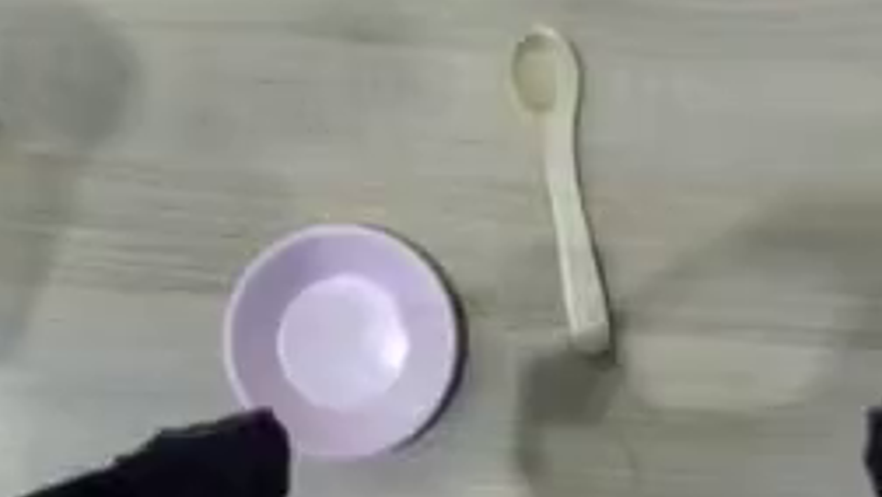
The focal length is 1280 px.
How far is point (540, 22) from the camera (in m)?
0.430
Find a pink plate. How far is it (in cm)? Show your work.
Location: (337, 313)
Endpoints: (260, 257), (429, 425)
Size in pixels = sqrt((429 - 260)^2 + (425 - 257)^2) = 238 px
True size ≈ 8.0 cm
Distance = focal length * true size / size in pixels = 1280 * 8.0 / 238 = 43.0 cm
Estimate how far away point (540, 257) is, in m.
0.433
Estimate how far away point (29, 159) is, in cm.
44.6
